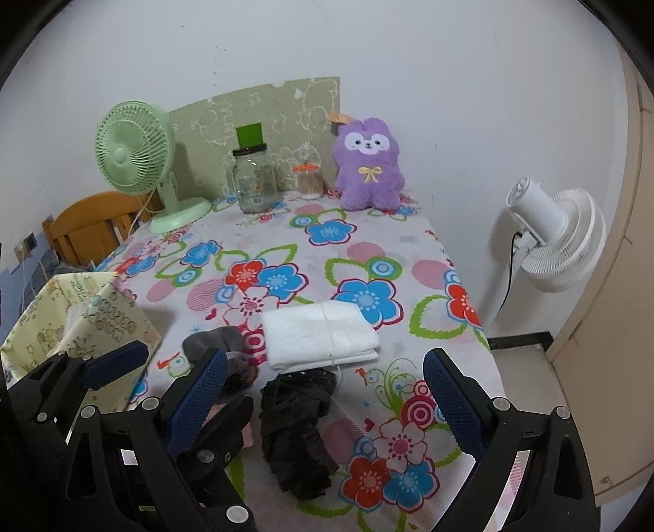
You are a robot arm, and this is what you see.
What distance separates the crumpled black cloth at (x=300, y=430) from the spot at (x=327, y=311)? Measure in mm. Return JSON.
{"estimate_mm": 105}

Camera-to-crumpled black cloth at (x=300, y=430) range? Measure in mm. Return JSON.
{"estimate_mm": 136}

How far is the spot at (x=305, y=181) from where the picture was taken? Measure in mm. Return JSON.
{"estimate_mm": 515}

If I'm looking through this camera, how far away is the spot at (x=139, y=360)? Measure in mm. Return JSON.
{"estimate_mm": 134}

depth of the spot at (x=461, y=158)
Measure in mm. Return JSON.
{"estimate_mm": 511}

